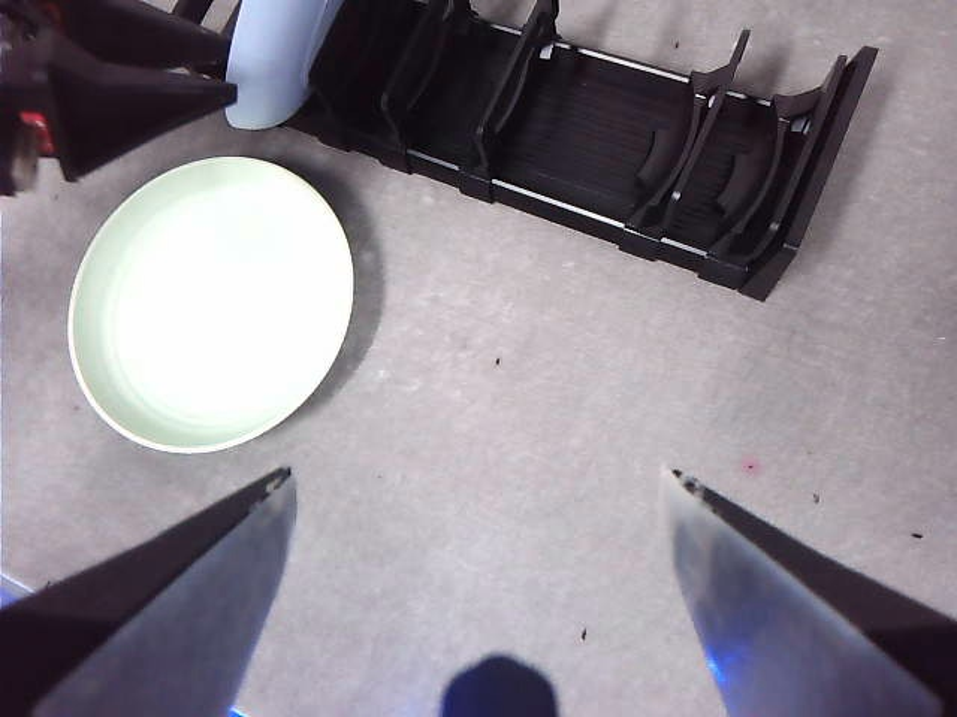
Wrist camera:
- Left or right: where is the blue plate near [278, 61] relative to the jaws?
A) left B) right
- A
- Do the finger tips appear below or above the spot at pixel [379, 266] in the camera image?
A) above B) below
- B
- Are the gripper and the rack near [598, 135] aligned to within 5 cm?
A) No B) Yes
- A
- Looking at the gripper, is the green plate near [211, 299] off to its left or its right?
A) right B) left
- B
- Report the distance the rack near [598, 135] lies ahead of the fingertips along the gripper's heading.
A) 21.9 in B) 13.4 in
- B
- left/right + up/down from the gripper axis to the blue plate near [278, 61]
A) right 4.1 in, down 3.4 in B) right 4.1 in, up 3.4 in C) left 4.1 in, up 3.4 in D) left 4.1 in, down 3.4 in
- C
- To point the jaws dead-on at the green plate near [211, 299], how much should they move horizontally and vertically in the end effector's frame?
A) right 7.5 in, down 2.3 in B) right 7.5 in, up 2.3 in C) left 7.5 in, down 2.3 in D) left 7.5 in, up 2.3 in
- C
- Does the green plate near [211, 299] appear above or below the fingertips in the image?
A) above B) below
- A
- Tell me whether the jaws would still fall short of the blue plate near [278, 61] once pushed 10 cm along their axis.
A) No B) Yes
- B
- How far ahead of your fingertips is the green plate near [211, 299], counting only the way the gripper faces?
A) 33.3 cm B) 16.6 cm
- A
